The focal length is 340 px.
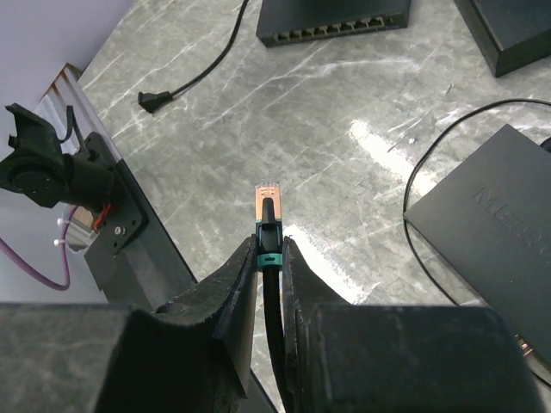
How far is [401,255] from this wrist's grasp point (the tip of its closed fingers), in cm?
17.0

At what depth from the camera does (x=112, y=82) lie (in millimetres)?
532

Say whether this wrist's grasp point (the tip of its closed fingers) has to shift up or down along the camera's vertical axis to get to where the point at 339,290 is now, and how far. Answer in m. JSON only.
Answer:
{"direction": "down", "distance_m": 0.057}

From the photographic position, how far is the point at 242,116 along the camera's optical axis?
39.2 centimetres

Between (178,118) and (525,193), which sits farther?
(178,118)

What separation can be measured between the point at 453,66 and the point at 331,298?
0.289m

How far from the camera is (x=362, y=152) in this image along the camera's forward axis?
0.315m

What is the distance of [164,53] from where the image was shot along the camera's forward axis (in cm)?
48.4

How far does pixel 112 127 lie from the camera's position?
506 mm

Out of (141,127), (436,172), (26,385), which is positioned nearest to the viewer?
(26,385)

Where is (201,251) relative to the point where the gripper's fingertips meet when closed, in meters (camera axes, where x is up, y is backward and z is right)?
(-0.034, -0.231, -0.085)

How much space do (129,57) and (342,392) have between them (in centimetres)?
60.4

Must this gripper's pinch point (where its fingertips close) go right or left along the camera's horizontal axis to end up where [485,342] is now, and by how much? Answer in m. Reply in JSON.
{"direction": "right", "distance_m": 0.024}

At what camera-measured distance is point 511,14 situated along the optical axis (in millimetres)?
246

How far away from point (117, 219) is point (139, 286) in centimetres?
9.7

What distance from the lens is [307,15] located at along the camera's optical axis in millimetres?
352

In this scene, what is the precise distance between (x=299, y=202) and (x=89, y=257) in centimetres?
31.7

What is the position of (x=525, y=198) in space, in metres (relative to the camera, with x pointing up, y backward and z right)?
(0.004, -0.228, 0.166)

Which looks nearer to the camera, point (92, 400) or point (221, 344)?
point (92, 400)

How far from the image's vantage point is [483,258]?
0.761ft

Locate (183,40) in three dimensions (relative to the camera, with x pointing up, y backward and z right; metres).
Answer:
(0.230, -0.470, -0.137)

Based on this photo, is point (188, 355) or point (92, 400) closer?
point (92, 400)

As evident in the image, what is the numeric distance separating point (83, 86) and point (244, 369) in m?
0.620

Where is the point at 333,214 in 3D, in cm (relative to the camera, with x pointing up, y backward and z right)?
(-0.9, -31.6, 4.8)

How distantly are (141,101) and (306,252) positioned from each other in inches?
11.85

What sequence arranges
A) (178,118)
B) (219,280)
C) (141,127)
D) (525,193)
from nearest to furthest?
(219,280) → (525,193) → (178,118) → (141,127)

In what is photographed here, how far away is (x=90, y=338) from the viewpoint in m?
0.032
